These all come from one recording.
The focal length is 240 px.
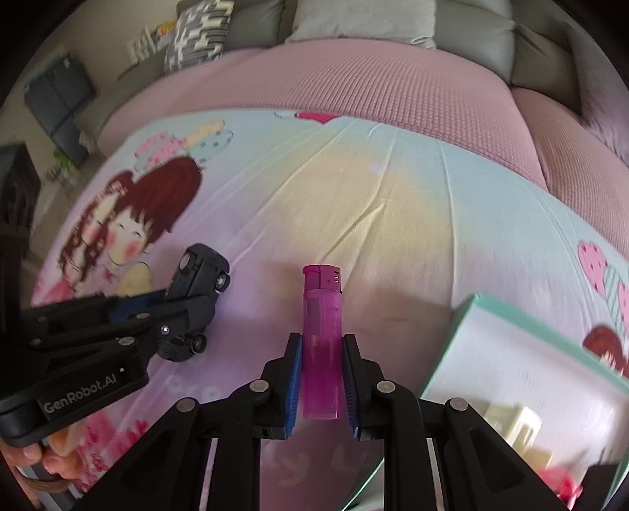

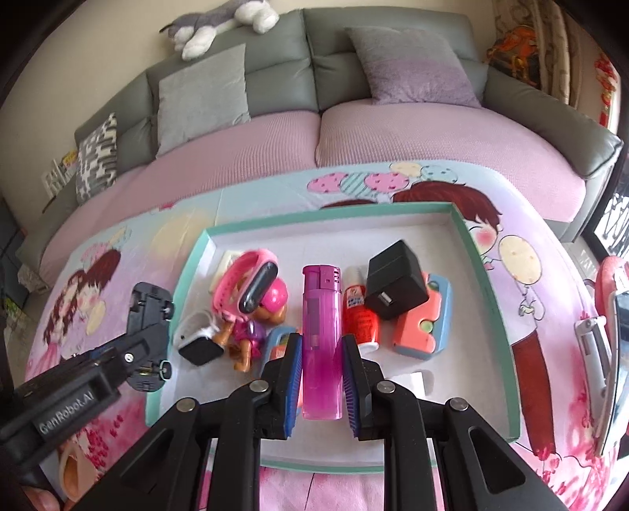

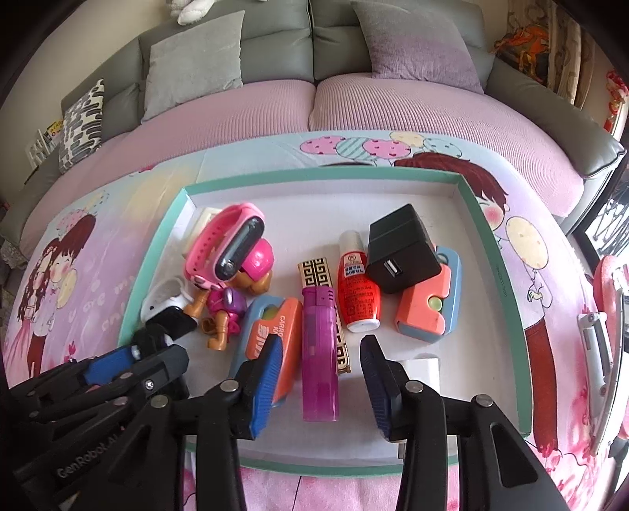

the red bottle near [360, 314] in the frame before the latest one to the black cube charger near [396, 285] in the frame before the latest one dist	1.4 in
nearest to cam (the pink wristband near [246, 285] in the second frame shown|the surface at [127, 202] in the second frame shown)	The pink wristband near [246, 285] in the second frame shown
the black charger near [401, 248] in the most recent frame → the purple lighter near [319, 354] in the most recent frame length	3.0 in
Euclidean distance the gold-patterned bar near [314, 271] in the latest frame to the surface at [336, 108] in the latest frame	16.1 in
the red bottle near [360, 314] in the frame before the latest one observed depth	7.1 in
